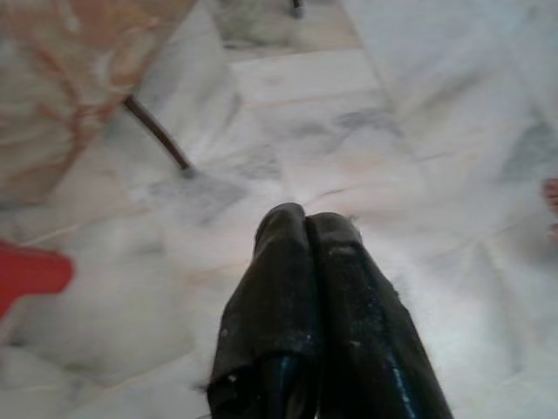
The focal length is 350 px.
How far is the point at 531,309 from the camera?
0.70 m

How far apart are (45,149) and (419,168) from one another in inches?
26.49

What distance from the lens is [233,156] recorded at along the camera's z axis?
74.0 centimetres

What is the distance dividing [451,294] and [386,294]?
720 millimetres

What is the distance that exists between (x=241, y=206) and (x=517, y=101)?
66.0cm

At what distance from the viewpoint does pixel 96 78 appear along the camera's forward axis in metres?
0.42

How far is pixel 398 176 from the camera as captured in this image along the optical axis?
0.76m

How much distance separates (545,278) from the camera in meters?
0.73

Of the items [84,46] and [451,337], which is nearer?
[84,46]

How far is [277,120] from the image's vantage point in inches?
30.28

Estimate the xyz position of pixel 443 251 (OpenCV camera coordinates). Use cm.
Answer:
(33.4, 9.5, 72.1)

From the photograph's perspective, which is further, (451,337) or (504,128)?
(504,128)

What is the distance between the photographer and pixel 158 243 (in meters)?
0.70

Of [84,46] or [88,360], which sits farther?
[88,360]

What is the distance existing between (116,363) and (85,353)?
74 mm

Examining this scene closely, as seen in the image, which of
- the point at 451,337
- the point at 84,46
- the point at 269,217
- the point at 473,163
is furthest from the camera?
the point at 473,163

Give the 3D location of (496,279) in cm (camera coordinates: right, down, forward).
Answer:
(43.7, 15.0, 71.0)

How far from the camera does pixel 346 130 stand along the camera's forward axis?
2.527 feet

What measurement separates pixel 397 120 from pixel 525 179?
0.31m

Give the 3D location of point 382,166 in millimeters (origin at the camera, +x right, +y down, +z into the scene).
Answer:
(220, -82, 757)

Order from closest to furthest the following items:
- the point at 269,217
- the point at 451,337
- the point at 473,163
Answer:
the point at 269,217 → the point at 451,337 → the point at 473,163

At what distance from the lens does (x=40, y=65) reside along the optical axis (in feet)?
1.16

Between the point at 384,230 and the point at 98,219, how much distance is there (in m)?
0.59
